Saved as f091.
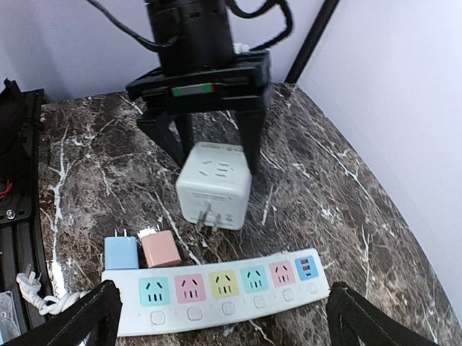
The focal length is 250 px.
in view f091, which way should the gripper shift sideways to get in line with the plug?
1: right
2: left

2

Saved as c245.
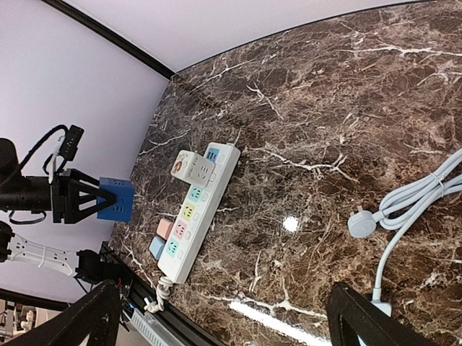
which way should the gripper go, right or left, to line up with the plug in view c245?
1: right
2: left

1

